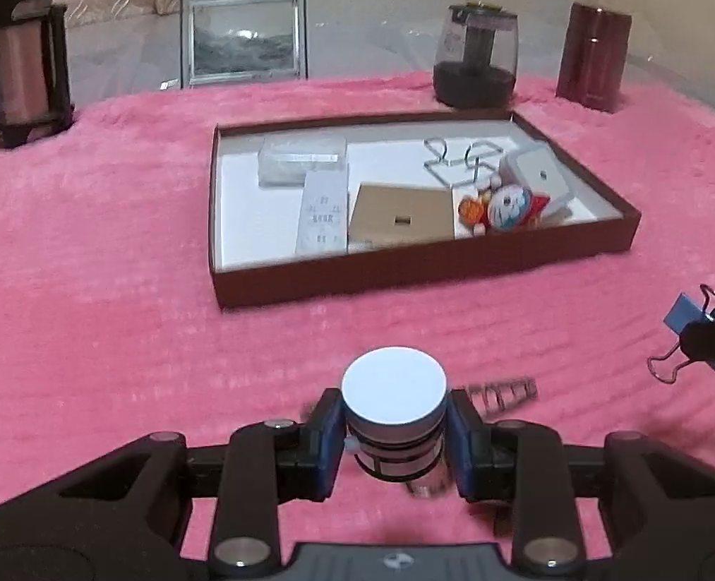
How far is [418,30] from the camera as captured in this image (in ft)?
4.236

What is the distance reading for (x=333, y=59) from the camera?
3.121ft

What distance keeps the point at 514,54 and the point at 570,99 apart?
0.173 metres

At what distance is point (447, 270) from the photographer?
0.375 meters

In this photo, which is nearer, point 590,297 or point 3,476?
point 3,476

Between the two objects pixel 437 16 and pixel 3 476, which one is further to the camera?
pixel 437 16

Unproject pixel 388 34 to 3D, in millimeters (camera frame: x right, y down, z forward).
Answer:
(71, -652, 1229)

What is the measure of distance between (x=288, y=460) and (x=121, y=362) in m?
0.242

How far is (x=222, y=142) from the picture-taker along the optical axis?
0.523 m

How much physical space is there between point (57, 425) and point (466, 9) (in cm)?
69.8

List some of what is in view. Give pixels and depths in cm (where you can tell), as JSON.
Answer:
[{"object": "pink ribbed blanket", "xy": [58, 284], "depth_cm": 36.5}, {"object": "clear box", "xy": [301, 159]}, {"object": "blue binder clip", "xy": [686, 312], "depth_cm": 21.5}, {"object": "white lid", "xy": [395, 399], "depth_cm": 13.8}]

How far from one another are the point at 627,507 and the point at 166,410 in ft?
0.846

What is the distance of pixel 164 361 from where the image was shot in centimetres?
31.0

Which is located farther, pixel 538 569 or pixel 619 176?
pixel 619 176

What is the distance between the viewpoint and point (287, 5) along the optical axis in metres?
0.792

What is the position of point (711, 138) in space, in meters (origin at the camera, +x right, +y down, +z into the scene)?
(0.604, -0.259, 0.727)

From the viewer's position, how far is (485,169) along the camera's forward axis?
52.3cm

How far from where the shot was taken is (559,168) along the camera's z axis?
497 millimetres
